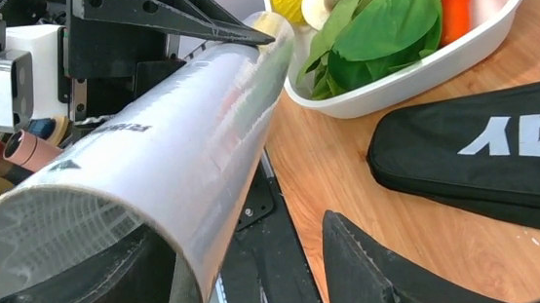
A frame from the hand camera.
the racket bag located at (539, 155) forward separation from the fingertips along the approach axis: 17.7 centimetres
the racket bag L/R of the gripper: right
